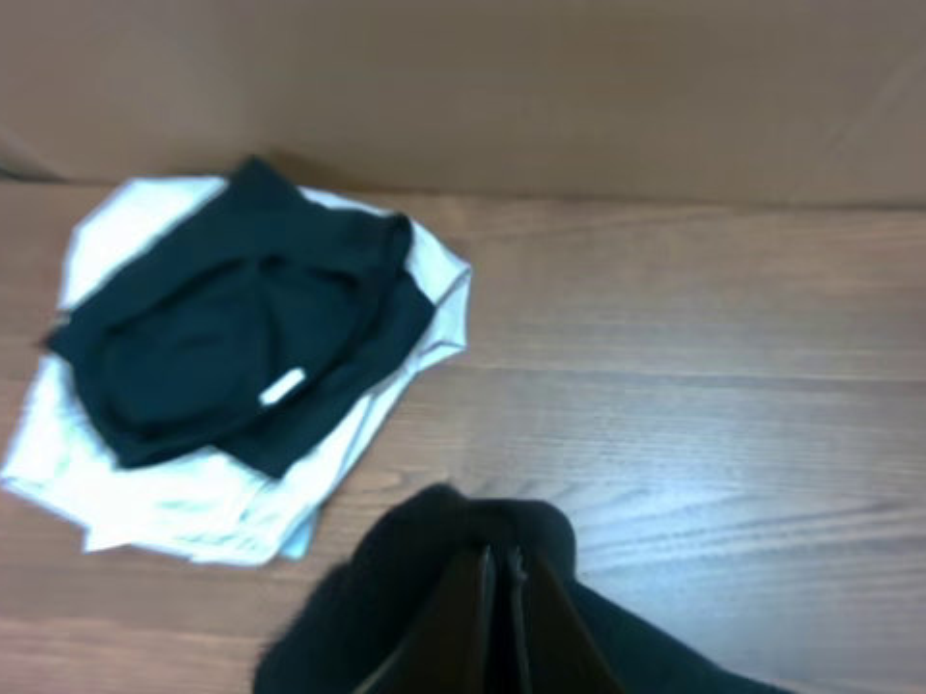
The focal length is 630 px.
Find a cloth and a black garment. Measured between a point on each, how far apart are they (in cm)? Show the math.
Cloth: pixel (199, 509), depth ≈ 39.8 cm
Black garment: pixel (272, 290), depth ≈ 40.1 cm
Gap in the image plane ≈ 14.8 cm
Depth gap = 40.1 - 39.8 = 0.3 cm
Total distance = √(gap in the image plane² + depth gap²) = √(14.8² + 0.3²) = 14.8 cm
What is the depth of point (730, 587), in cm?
44.4
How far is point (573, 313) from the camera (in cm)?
52.4
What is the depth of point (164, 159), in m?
0.54
